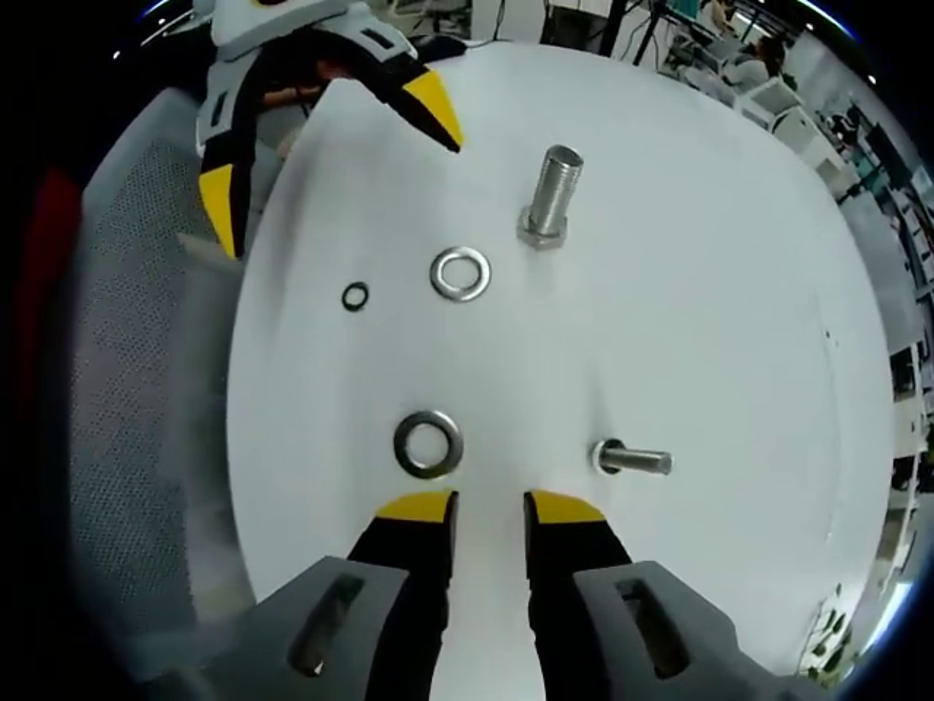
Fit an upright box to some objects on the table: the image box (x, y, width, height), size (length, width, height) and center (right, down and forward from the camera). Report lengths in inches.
silver metal bolt: [591, 438, 82, 38]; [0.8, 0.6, 2.4]; [2.9, 2.0, 4.8] in
silver metal bolt: [518, 145, 66, 105]; [1.0, 0.9, 2.6]; [1.7, -3.1, 6.0] in

